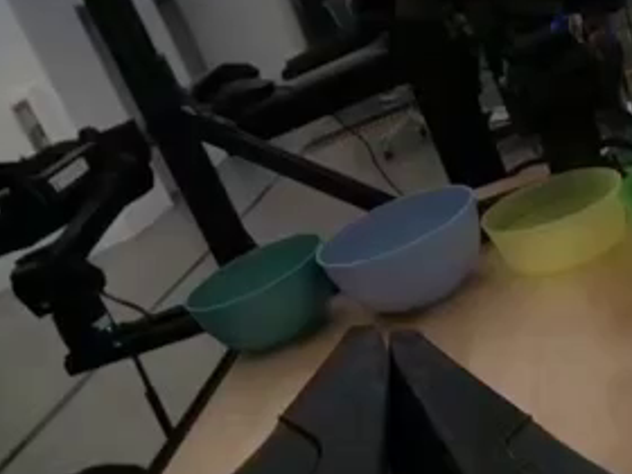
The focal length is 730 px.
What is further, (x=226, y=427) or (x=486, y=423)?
(x=226, y=427)

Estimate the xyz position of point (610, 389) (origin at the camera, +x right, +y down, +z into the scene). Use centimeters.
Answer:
(16.7, 8.7, 41.8)

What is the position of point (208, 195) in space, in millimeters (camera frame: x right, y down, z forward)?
(-115, -44, 780)

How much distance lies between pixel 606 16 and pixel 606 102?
0.687ft

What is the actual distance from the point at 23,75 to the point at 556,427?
17.550 ft

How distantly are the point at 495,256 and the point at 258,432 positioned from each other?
0.270 meters

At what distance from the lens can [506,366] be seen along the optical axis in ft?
1.595

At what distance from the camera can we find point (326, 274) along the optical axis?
0.697 m

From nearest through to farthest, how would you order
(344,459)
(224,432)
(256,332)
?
(344,459) → (224,432) → (256,332)

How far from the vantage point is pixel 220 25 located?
17.203ft

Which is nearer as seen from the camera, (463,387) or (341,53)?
(463,387)

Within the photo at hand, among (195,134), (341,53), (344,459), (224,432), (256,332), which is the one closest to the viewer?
(344,459)

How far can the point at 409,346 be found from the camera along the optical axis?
3.75 inches

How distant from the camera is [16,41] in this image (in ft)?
16.623

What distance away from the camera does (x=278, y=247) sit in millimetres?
766

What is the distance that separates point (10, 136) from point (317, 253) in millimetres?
5092

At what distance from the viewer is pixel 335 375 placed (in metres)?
0.087

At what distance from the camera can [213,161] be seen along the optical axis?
2.642ft

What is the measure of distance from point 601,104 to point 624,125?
0.034 metres

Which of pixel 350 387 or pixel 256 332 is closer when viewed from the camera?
pixel 350 387

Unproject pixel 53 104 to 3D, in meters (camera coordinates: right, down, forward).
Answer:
(-1.868, -0.936, 5.165)

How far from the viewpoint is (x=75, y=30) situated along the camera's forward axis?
5.458 m

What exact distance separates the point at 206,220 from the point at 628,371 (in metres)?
0.478
